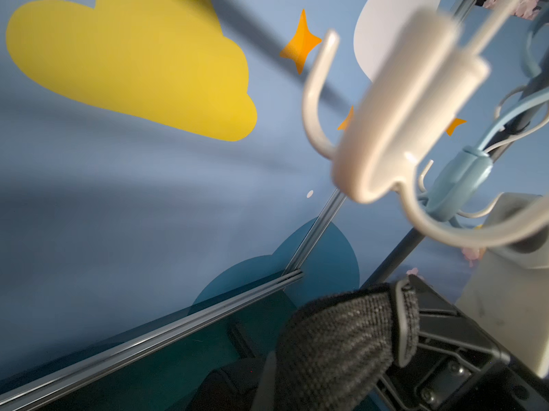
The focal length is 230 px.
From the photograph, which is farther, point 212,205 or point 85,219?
point 212,205

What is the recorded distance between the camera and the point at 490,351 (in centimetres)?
10.7

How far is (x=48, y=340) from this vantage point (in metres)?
0.34

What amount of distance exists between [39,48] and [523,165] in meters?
0.83

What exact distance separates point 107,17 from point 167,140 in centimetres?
11.4

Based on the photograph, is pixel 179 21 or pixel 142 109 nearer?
pixel 179 21

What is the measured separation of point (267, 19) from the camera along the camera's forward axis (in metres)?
0.28

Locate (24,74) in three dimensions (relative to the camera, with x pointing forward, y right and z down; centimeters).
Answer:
(18.7, -18.9, -9.3)

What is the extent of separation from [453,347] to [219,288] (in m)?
0.58

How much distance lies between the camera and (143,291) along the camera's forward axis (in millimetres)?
426

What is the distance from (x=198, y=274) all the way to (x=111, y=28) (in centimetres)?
42.1

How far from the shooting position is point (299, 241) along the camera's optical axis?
2.669 feet

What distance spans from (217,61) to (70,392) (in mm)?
517

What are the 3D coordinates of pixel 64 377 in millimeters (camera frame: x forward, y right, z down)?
(359, -335, 257)

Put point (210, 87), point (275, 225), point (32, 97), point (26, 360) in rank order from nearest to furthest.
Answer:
point (32, 97) → point (210, 87) → point (26, 360) → point (275, 225)

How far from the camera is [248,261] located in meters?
0.65

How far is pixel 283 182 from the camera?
52.1 centimetres

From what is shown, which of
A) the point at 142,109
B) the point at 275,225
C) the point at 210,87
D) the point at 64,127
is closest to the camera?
the point at 64,127

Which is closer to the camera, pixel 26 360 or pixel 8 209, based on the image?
pixel 8 209

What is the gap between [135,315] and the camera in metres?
0.45

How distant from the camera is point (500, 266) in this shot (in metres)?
0.13

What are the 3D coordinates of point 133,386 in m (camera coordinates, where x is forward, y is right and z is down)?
(0.440, -0.276, 0.333)

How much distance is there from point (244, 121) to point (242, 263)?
0.39 m
